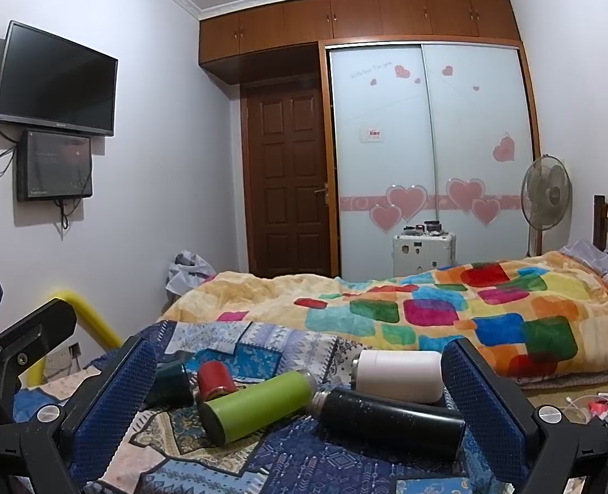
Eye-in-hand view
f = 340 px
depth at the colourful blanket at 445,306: 96cm.
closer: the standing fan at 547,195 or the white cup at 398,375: The white cup.
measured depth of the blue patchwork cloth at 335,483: 32cm.
